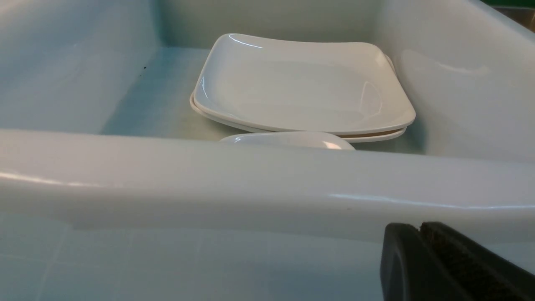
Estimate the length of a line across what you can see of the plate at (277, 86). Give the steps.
Actual size: about 23.6 cm
Opposite edges: (199, 78), (404, 93)
Apparent size = sqrt((404 - 199)^2 + (93 - 78)^2) = 206 px
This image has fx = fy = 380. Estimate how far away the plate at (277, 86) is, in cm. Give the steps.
Distance = focal length * actual size / apparent size = 380 * 23.6 / 206 = 43.5 cm
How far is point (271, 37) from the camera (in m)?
0.591
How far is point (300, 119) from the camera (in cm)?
40.1
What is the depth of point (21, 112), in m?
0.276
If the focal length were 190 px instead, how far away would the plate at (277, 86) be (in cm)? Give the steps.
Distance = focal length * actual size / apparent size = 190 * 23.6 / 206 = 21.8 cm
